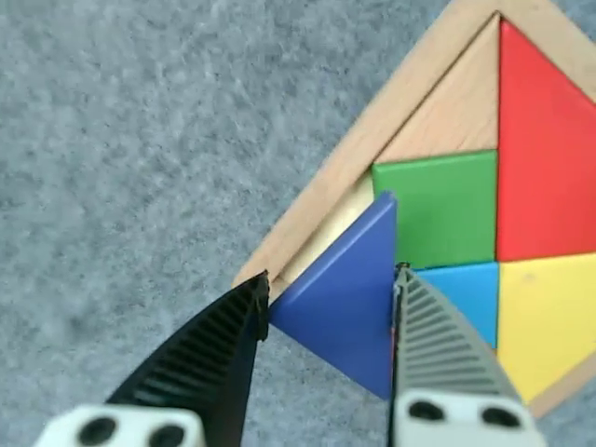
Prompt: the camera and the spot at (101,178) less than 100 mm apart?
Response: nope

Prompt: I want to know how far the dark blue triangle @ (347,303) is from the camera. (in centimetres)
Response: 12 cm

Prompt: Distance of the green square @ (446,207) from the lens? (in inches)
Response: 5 in

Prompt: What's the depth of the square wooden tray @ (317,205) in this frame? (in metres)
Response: 0.13 m

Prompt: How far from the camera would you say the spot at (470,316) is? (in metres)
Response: 0.14 m

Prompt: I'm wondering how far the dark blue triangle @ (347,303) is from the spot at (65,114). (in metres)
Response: 0.10 m

